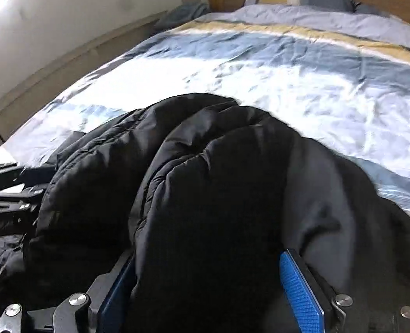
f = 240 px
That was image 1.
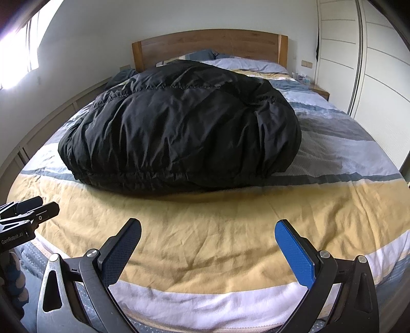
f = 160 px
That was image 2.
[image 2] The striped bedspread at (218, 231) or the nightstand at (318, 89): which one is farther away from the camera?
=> the nightstand
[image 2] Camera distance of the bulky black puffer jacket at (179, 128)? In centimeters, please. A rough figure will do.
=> approximately 20 centimeters
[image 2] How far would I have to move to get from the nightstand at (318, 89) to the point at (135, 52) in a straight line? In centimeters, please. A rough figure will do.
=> approximately 221 centimeters
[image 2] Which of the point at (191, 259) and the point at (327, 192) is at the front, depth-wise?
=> the point at (191, 259)
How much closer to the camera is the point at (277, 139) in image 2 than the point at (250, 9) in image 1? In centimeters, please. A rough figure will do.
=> 90 centimeters
